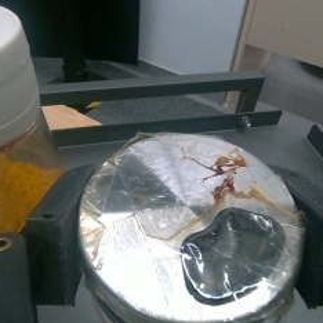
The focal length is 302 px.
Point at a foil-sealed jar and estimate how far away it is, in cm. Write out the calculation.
Position in the image: (190, 228)
Endpoints: (79, 232), (304, 232)
Apparent size = 304 - 79 = 225 px
True size ≈ 5.4 cm
Depth = focal length · true size / apparent size = 302 · 5.4 / 225 = 7.2 cm
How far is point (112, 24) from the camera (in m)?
1.695
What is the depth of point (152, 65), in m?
1.939
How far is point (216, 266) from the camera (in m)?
0.065
